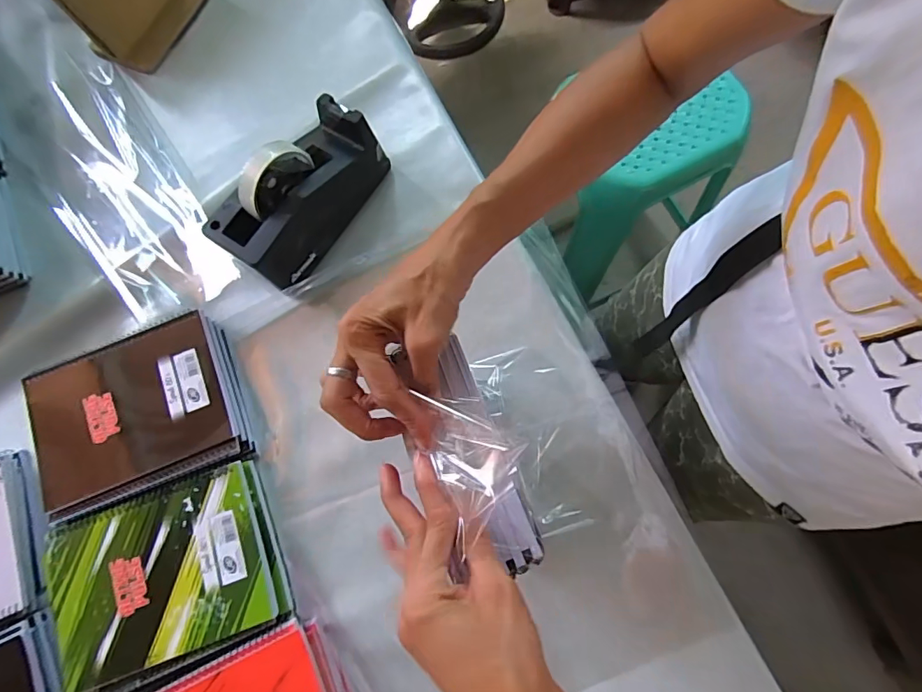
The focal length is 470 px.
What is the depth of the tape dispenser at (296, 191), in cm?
50.7
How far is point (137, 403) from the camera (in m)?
0.48
